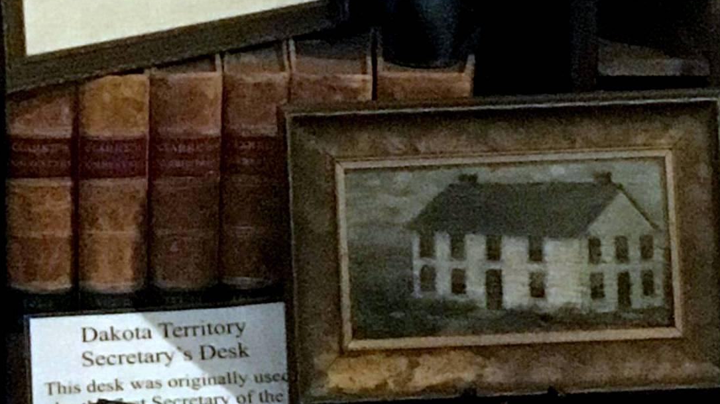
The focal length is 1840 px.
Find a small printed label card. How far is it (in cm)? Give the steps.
Position in the image: (157, 368)
Edge pixels: (31, 379), (283, 356)
Apparent span = sqrt((283 - 31)^2 + (379 - 356)^2) = 253 px
Physical span ≈ 21.4 cm
Distance = focal length * physical span / apparent span = 1840 * 21.4 / 253 = 155.6 cm
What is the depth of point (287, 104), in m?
1.55
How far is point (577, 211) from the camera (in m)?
1.56
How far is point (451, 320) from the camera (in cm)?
155.1
